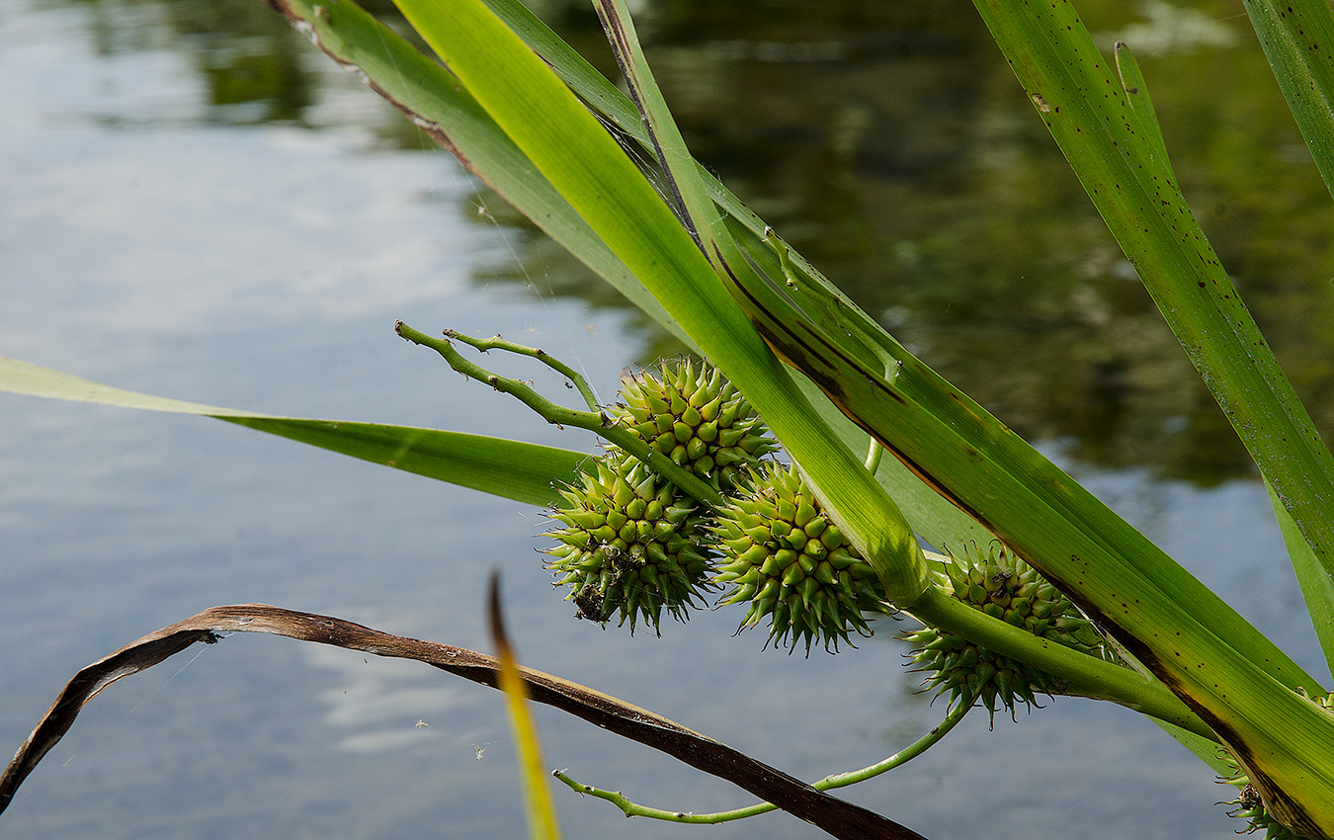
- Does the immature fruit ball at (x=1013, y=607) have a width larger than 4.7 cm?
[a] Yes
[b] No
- [b] No
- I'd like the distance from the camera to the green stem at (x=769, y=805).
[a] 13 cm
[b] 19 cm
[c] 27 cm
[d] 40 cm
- [b] 19 cm
